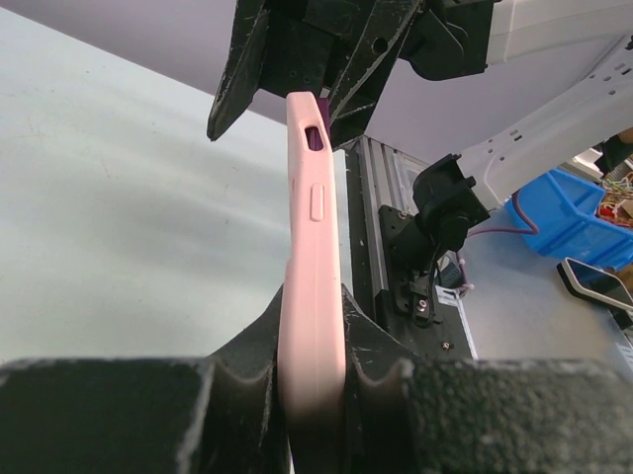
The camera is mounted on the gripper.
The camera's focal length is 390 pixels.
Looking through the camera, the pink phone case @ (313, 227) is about 9.9 centimeters away.
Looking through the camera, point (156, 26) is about 60.2 centimeters away.
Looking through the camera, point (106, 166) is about 42.8 centimeters away.
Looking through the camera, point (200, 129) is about 54.9 centimeters away.
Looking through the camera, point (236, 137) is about 57.6 centimeters away.
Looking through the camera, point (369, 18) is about 20.7 centimeters away.
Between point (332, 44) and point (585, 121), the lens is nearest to point (332, 44).
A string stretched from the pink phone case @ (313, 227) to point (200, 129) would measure 50.5 centimeters.
